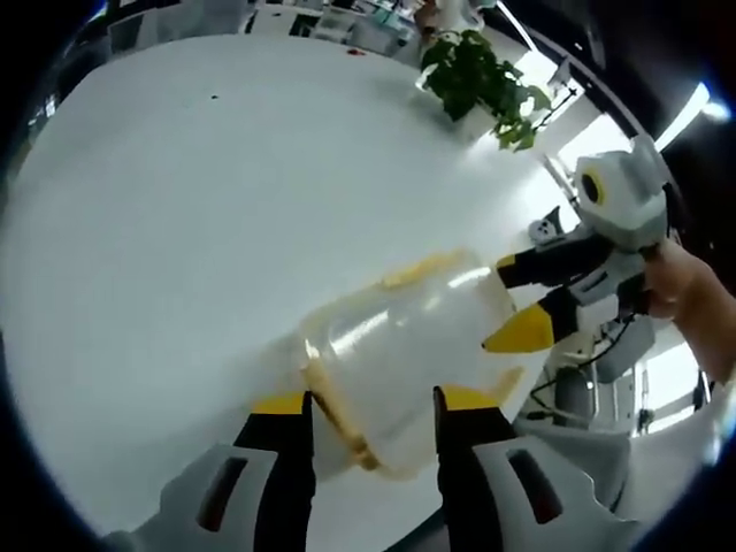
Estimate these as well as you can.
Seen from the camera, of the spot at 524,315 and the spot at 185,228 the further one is the spot at 185,228.
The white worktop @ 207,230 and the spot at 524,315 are 25 cm apart.
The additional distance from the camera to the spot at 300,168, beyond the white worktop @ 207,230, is 8 cm.
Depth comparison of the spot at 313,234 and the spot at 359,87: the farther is the spot at 359,87.
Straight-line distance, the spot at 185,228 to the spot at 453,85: 63 cm.
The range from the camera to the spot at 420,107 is 53 cm.
